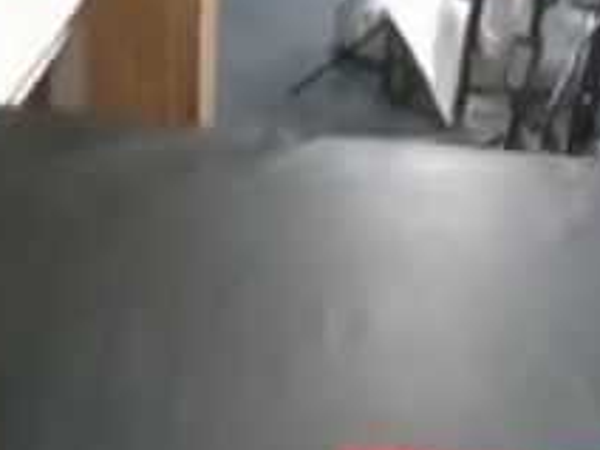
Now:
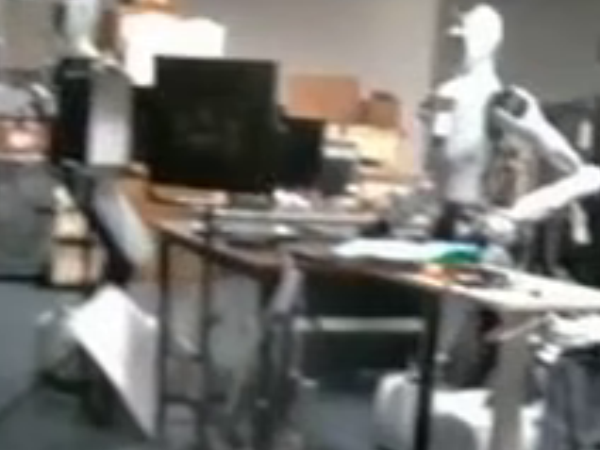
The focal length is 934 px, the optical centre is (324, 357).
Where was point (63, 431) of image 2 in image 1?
[361, 110]
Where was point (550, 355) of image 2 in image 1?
out of view
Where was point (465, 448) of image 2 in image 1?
out of view
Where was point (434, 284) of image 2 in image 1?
out of view
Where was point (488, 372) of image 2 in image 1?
out of view
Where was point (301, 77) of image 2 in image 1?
out of view
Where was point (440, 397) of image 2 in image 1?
out of view
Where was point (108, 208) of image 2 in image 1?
out of view
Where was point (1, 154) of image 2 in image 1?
out of view
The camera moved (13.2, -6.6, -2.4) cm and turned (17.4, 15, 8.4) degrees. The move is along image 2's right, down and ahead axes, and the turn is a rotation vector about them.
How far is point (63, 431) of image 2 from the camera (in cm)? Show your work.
Match in image 1: (361, 110)
Lens distortion: small
Corrected for the turn = (361, 110) rotated by (-17.4, -15, -8.4) degrees = (99, 413)
Parallax in x = 99 - 63 = 36 px
Pixels from centre = 99 - 324 = -225 px
Depth = (focal length · move right - pixels from centre · move ahead) / parallax = (934 · 13.2 - (-225) · (-2.4)) / 36 = (12328.8 - 540) / 36 = 11788.8 / 36 = 327.5 cm
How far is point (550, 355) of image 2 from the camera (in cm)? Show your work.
Match in image 1: out of view, so can't triangulate
Depth ≈ 211.6 cm
